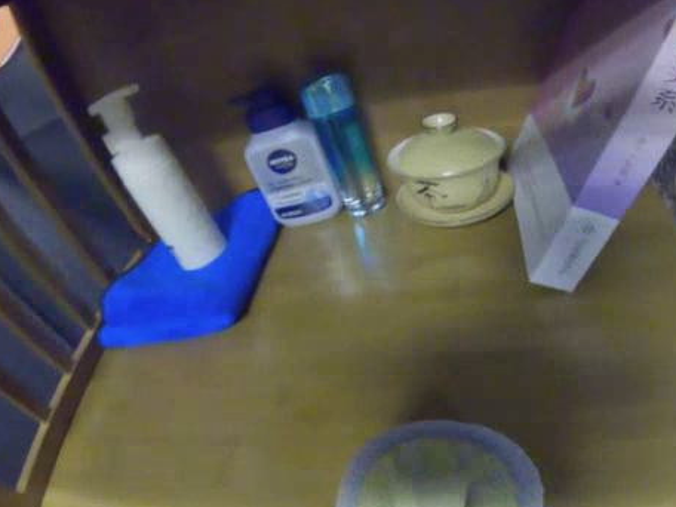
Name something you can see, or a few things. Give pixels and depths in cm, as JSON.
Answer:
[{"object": "slim teal bottle", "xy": [344, 140], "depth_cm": 35.8}, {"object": "white pump bottle", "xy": [157, 184], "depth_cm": 34.9}, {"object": "blue cloth", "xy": [183, 288], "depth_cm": 35.8}, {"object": "blue-capped bottle", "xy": [289, 165], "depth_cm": 37.3}, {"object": "lidded teacup", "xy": [448, 162], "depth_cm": 31.3}]

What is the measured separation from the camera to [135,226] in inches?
17.96

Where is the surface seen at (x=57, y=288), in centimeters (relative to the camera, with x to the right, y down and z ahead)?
(-23.2, 1.8, 34.1)

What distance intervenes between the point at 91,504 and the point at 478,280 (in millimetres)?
311

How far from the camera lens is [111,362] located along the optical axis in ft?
1.15

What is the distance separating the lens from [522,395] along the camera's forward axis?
219mm

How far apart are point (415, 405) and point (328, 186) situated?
8.77 inches

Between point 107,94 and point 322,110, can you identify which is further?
point 107,94

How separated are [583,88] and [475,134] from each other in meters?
0.10

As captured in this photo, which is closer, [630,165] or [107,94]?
[630,165]

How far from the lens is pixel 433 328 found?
0.28m

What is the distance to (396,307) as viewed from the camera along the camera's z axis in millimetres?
301

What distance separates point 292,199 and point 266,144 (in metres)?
0.06

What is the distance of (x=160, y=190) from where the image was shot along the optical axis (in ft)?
1.16

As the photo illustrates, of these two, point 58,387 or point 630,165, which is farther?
point 58,387

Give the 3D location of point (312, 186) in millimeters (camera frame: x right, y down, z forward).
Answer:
(-22, -64, 387)

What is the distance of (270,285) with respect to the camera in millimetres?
362

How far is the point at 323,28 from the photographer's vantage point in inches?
12.92
